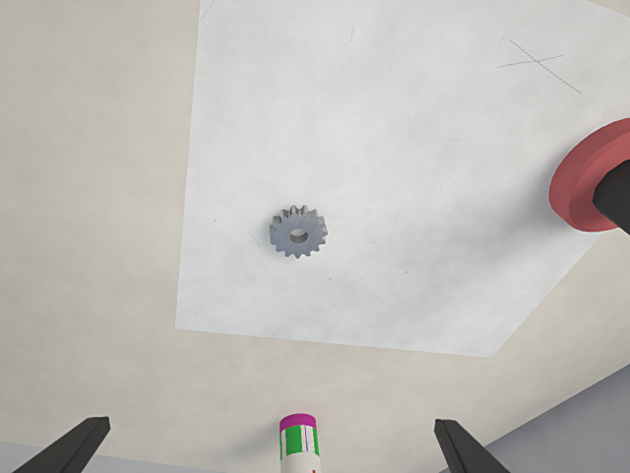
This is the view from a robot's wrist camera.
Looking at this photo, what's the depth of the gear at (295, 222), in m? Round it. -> 0.27
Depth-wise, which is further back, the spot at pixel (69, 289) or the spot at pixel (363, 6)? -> spot at pixel (69, 289)
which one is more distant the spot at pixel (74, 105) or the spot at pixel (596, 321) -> spot at pixel (596, 321)
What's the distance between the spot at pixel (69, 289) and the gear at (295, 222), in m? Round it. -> 0.20
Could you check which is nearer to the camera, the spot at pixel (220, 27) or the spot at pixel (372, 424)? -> spot at pixel (220, 27)
